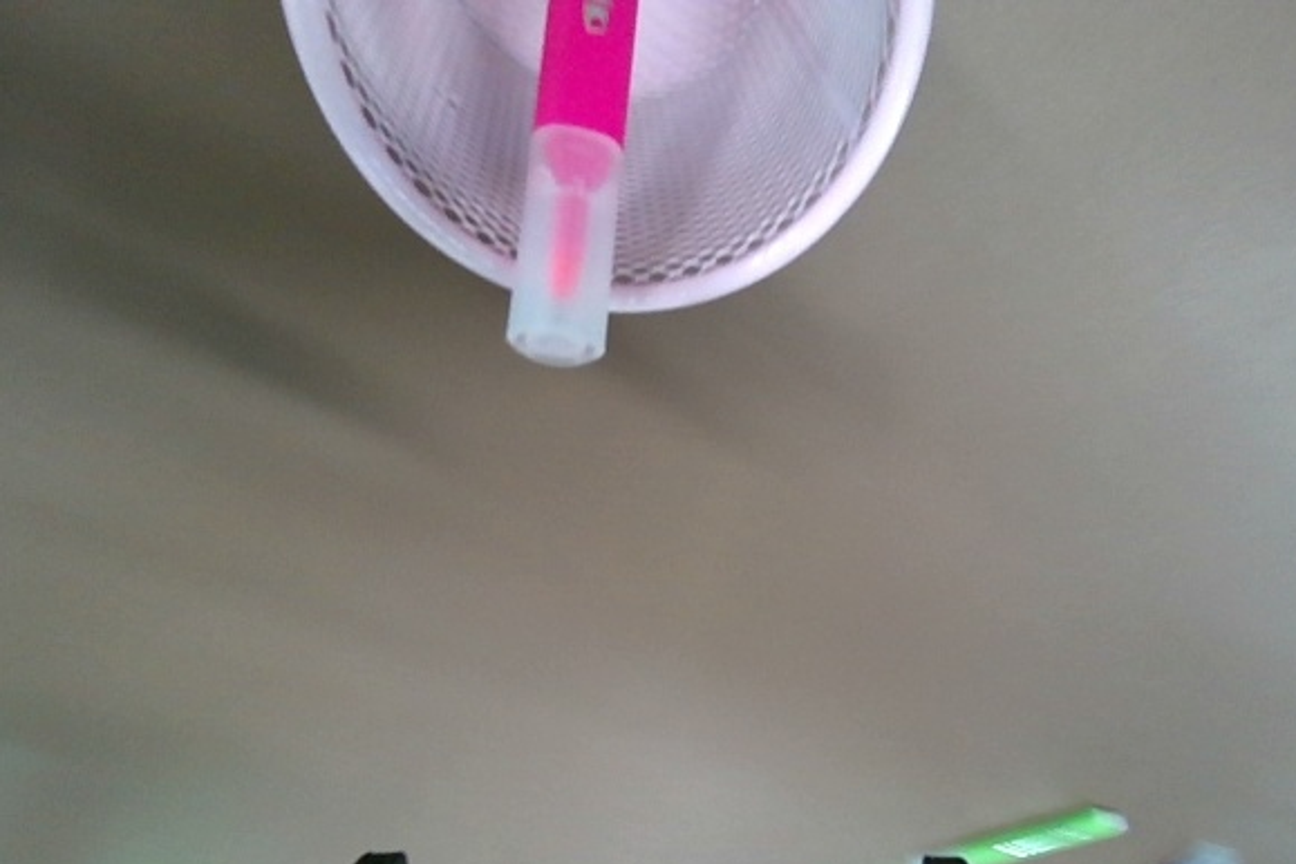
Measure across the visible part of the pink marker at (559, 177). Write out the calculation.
True span ≈ 1.5 cm
Edge pixels: (528, 174), (617, 185)
Span in pixels = sqrt((617 - 528)^2 + (185 - 174)^2) = 90 px
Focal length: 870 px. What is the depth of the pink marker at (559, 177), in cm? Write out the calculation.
Depth = focal length * true span / span in pixels = 870 * 1.5 / 90 = 14.5 cm
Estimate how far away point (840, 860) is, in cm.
56.0
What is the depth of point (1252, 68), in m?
0.230
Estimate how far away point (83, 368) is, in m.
0.245
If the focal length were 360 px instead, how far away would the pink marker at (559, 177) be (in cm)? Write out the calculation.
Depth = focal length * true span / span in pixels = 360 * 1.5 / 90 = 6.0 cm
